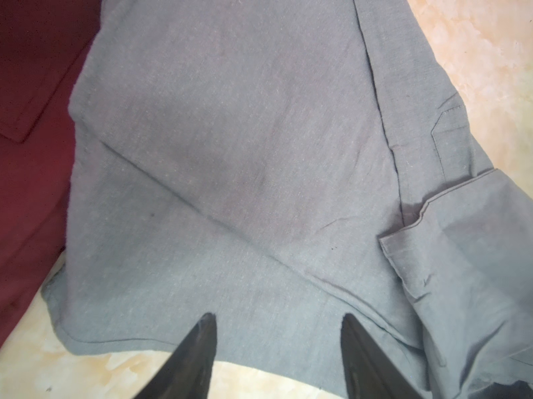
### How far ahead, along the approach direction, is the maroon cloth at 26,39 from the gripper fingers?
Approx. 81mm.

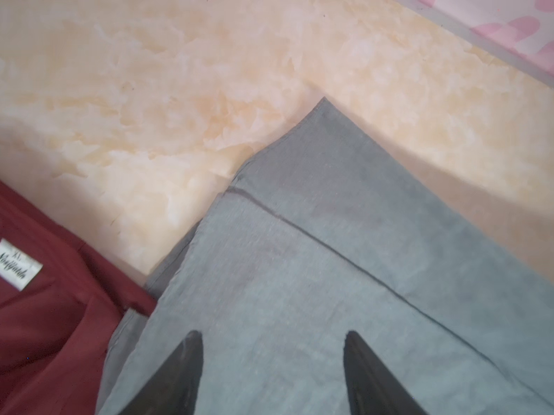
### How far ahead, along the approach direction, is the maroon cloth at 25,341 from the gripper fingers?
Approx. 55mm.

